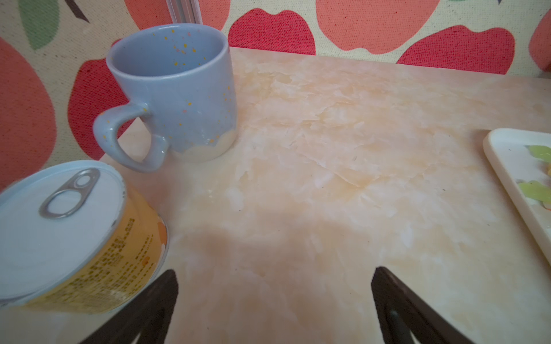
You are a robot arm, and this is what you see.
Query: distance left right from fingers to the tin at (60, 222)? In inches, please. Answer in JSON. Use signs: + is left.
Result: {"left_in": 4.5}
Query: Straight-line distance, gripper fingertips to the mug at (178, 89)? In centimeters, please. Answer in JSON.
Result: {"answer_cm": 12.6}
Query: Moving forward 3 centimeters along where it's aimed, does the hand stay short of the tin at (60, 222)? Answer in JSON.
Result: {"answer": false}
